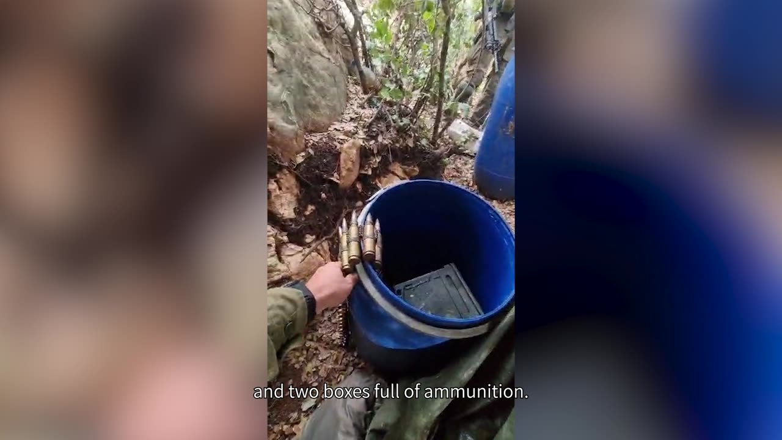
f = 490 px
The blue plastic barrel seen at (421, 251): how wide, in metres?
0.43
